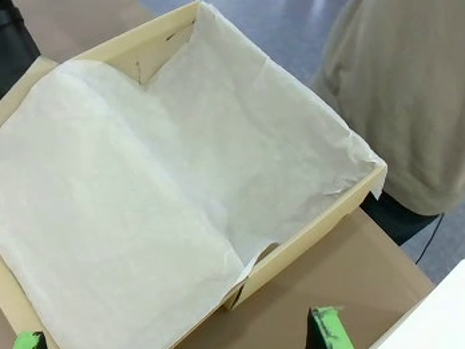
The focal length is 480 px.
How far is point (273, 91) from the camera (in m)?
0.583
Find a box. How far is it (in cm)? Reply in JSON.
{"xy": [138, 52], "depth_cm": 61.9}
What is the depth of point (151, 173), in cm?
47.5
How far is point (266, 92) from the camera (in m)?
0.591
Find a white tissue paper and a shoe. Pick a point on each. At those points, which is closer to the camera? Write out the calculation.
White tissue paper: pixel (130, 199), depth ≈ 47.7 cm
Shoe: pixel (8, 50), depth ≈ 64.9 cm
Compare the depths: 47.7 < 64.9
Answer: white tissue paper
